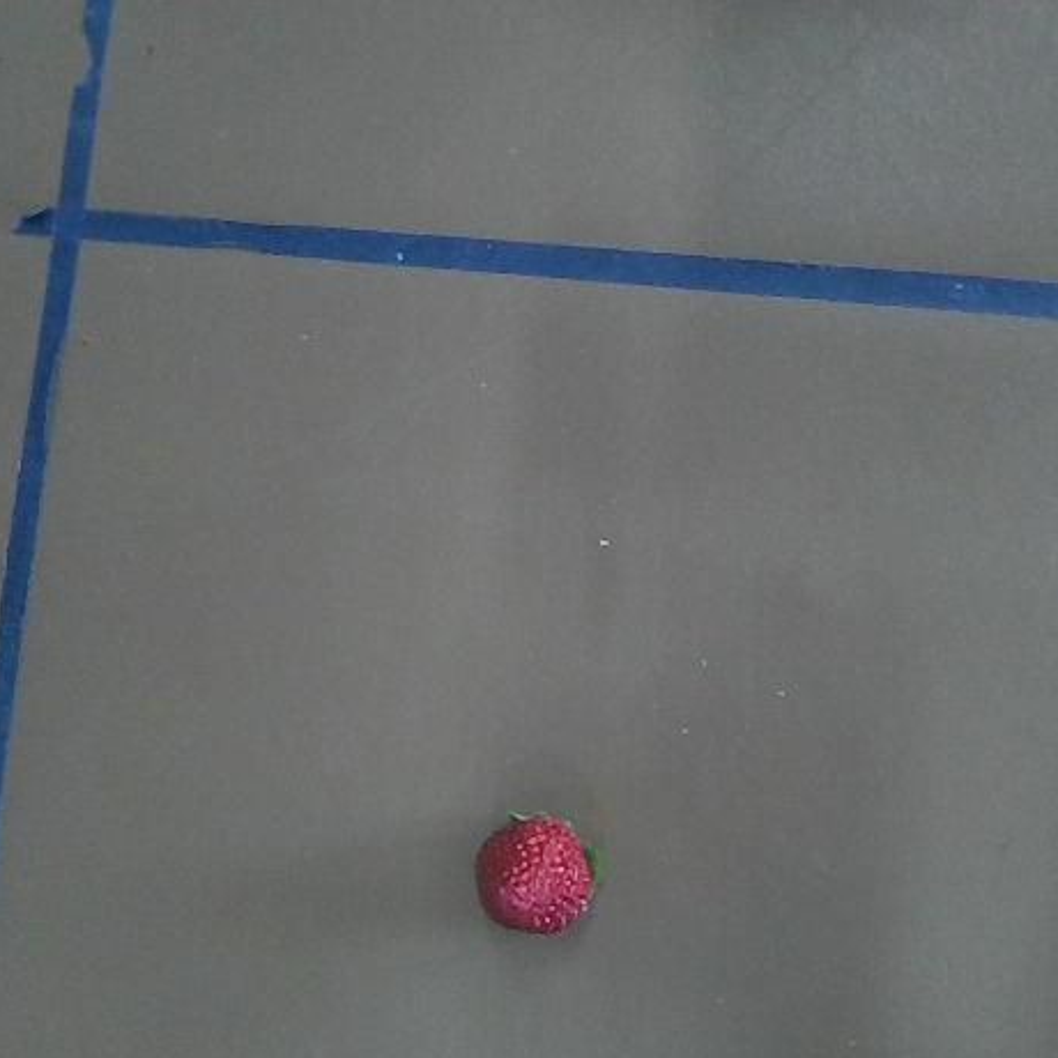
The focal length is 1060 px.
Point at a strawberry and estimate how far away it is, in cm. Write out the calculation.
Pixel: (532, 863)
Opposite edges: (477, 874), (596, 874)
Size in pixels = 596 − 477 = 119 px
True size ≈ 3.3 cm
Distance = focal length × true size / size in pixels = 1060 × 3.3 / 119 = 29.4 cm
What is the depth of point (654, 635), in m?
0.307
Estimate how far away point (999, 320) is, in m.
0.295
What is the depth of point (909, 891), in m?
0.294
